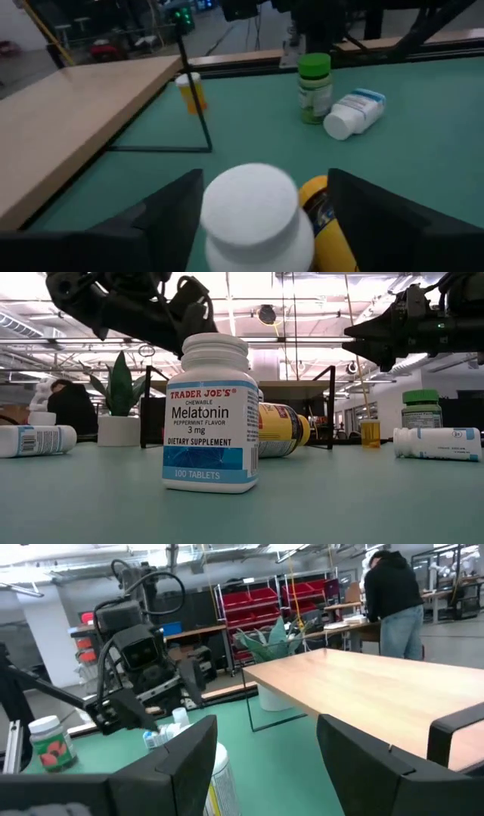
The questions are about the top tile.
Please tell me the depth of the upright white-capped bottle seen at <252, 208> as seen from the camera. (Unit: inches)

4.7

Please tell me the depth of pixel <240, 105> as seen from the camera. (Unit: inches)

18.2

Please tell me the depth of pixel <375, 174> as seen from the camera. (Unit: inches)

11.1

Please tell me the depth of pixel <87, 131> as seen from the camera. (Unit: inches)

7.2

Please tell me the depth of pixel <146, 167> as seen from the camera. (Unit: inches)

14.7

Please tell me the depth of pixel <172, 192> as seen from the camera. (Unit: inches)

3.2

